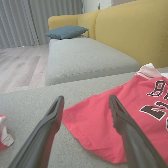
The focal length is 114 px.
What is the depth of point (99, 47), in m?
0.911
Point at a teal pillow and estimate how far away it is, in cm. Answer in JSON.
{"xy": [66, 31], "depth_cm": 154.7}
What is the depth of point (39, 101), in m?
0.326
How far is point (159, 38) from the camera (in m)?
0.576
